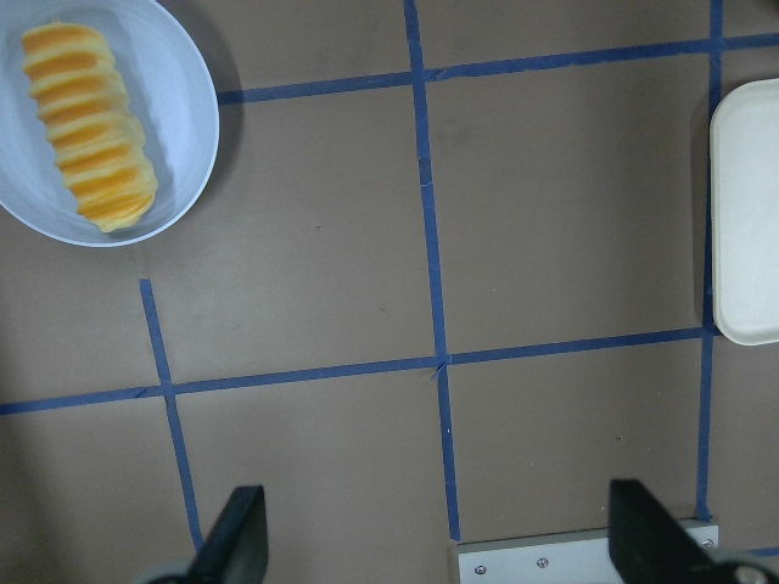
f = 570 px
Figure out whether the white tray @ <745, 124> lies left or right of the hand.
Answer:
Right for the white tray @ <745, 124>.
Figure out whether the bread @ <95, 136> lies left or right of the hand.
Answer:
Left for the bread @ <95, 136>.
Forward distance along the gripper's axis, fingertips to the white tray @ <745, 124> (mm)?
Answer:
Looks like 318 mm.
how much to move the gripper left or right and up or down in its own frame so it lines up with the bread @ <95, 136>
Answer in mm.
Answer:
It's 229 mm left and 142 mm up in the gripper's frame.
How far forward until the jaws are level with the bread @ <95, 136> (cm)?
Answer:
About 26.9 cm along the axis.
